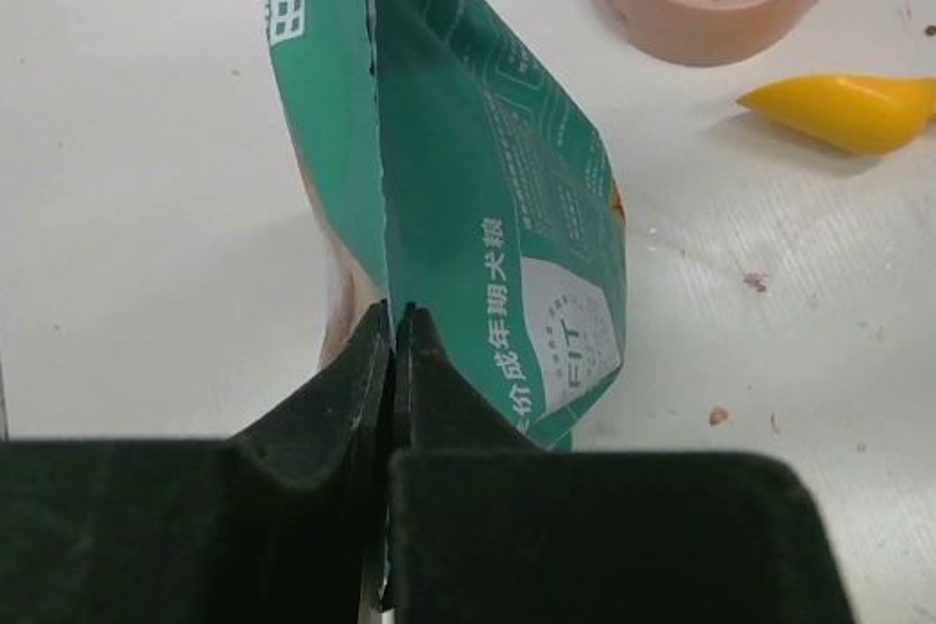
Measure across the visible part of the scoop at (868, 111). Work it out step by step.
Physical span ≈ 4.9 cm
Opposite edges: (867, 153), (869, 78)
Apparent span = √((869 − 867)² + (153 − 78)²) = 75 px
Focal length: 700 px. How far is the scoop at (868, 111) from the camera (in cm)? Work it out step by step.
Distance = focal length × physical span ÷ apparent span = 700 × 4.9 ÷ 75 = 45.7 cm
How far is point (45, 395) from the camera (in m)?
0.515
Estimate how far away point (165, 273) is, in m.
0.524
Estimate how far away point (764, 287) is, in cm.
46.5
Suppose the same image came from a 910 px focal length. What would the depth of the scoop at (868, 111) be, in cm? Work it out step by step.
Distance = focal length × physical span ÷ apparent span = 910 × 4.9 ÷ 75 = 59.5 cm
